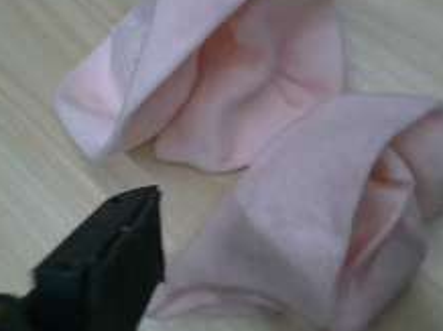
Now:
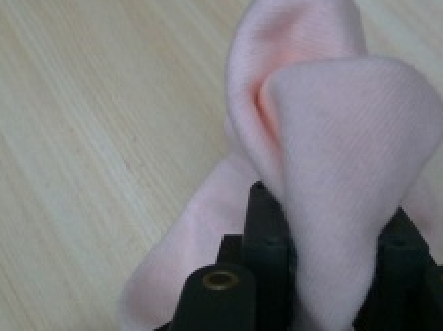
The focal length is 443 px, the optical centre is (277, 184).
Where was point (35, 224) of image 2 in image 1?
out of view
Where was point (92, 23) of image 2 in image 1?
out of view
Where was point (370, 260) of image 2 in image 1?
moved
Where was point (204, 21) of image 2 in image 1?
out of view
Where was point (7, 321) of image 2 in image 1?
out of view
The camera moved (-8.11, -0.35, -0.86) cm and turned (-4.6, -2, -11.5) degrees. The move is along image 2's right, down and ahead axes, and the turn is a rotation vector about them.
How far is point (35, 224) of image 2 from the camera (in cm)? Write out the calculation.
In image 1: out of view, so can't triangulate
Estimated depth ≈ 17.9 cm
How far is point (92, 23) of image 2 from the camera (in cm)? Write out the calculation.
In image 1: out of view, so can't triangulate
Estimated depth ≈ 19.0 cm
